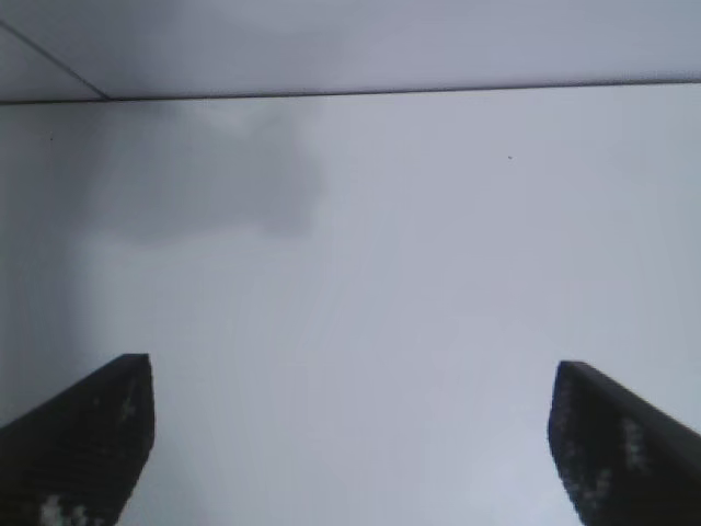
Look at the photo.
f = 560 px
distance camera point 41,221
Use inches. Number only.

12.2

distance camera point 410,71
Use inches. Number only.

11.9

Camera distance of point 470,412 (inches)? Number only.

12.0

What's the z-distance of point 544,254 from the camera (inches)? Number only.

12.7

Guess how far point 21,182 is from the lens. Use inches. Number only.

12.4

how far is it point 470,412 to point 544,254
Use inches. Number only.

3.9

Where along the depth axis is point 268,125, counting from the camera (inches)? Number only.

12.6

